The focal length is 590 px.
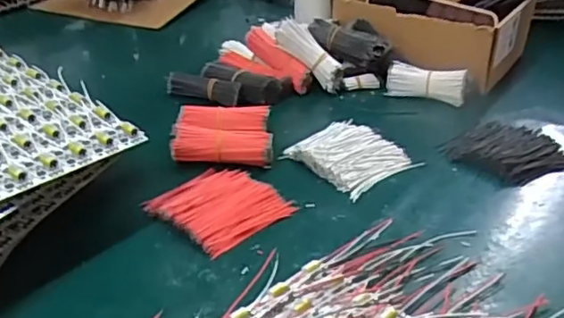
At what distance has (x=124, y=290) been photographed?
0.410 metres

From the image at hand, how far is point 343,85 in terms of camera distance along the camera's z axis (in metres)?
0.707

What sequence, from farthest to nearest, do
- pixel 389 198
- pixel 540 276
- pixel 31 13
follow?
pixel 31 13 > pixel 389 198 > pixel 540 276

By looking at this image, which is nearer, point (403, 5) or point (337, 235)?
point (337, 235)

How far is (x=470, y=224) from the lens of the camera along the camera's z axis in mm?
477

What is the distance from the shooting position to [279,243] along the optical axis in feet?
1.503

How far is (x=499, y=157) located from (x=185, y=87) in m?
0.349

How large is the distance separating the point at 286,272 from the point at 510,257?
168mm

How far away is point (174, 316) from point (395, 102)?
0.388 metres

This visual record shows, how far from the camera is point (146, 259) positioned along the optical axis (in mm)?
436

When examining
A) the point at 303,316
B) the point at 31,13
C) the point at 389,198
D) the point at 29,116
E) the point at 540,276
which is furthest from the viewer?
the point at 31,13

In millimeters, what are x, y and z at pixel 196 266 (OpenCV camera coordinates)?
(-62, 79, 431)

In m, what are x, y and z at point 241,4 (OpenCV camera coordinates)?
(-0.070, -0.265, 1.016)

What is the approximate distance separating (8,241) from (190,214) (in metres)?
0.131

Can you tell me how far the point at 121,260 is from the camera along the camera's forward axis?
17.17 inches

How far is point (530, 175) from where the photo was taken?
1.755 ft

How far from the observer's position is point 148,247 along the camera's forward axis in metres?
0.448

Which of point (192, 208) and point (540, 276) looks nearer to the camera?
point (540, 276)

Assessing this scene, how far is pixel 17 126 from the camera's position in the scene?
1.484 ft

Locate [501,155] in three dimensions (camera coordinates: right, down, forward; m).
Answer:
(0.203, -0.003, 0.547)

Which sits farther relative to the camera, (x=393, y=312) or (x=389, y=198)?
(x=389, y=198)

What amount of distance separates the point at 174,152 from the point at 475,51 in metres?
0.350

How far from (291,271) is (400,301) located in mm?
81
